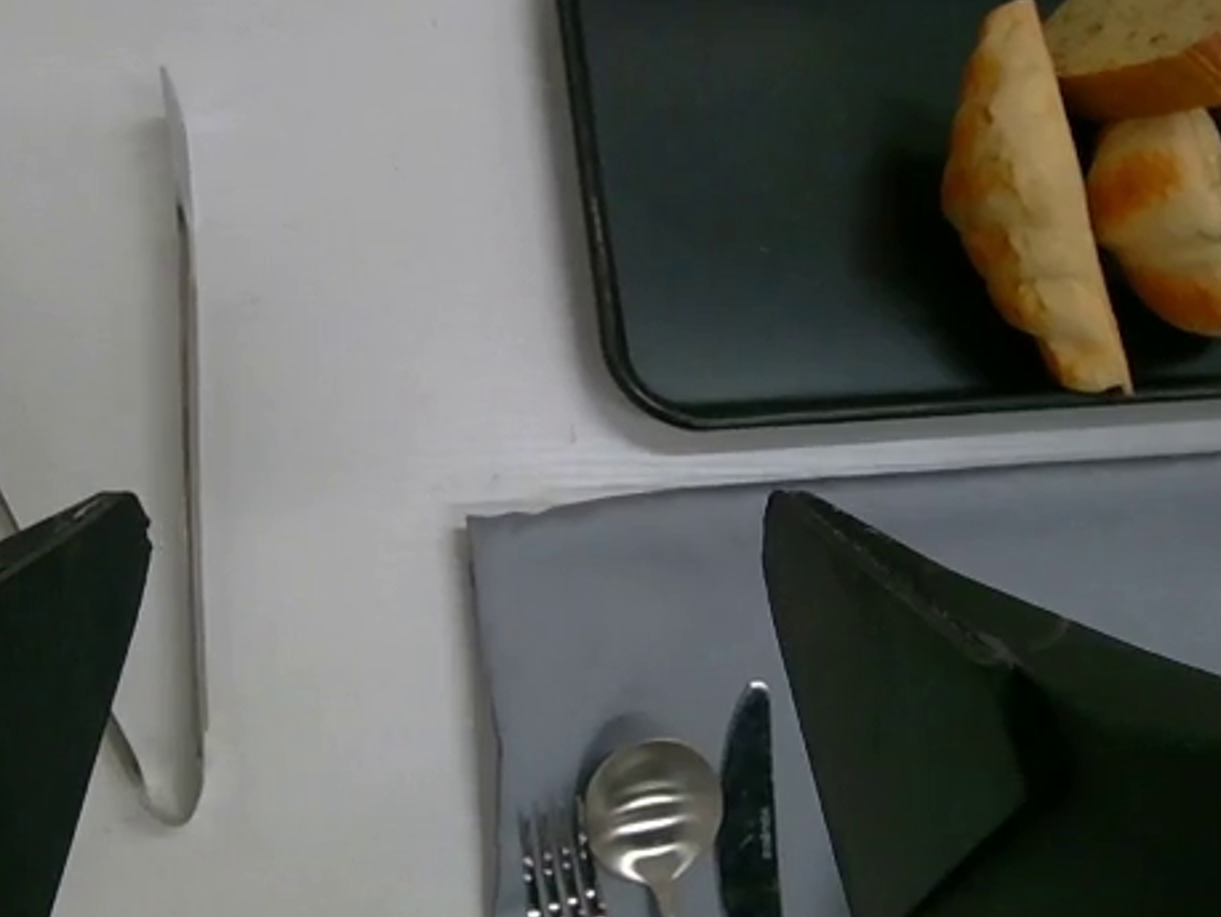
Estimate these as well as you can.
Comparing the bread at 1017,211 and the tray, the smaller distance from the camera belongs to the bread.
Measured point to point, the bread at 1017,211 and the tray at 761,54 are 13.8 cm apart.
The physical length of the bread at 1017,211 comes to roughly 13.5 cm.
